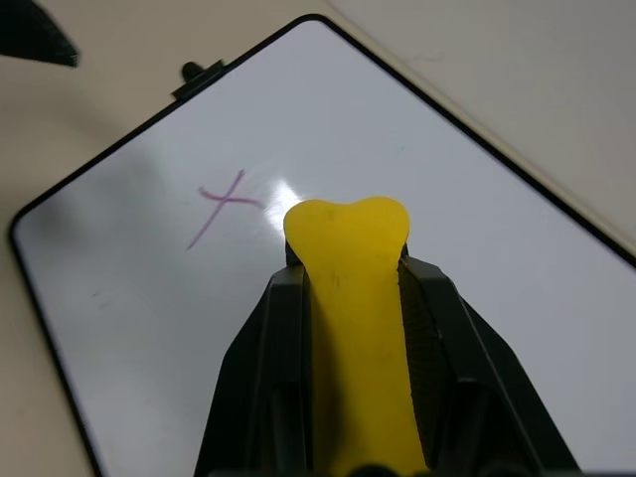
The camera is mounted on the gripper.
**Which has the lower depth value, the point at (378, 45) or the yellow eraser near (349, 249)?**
That would be the yellow eraser near (349, 249).

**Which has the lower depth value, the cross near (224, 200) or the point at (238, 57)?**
That would be the cross near (224, 200).

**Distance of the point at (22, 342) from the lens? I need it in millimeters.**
The camera is 173 mm from the point at (22, 342).

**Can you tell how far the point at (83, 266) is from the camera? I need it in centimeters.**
The point at (83, 266) sits about 18.1 cm away.

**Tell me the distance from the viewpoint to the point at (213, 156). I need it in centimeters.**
19.2 cm.

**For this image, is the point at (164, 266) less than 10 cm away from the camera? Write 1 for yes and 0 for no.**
0

